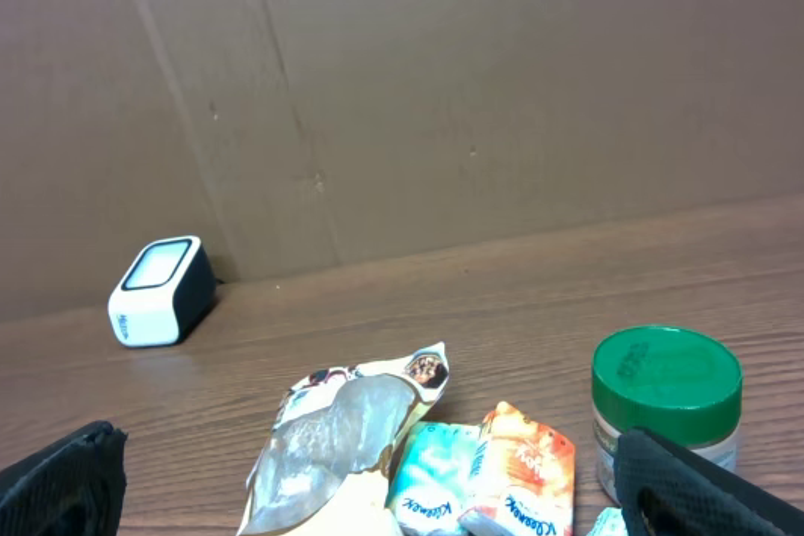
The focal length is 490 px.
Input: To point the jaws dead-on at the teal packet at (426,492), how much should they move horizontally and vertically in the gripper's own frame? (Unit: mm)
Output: To line the gripper up with the teal packet at (426,492) in its own frame, it should move 25 millimeters to the right and 159 millimeters down.
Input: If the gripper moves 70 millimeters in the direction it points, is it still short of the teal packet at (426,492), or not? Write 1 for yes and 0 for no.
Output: 1
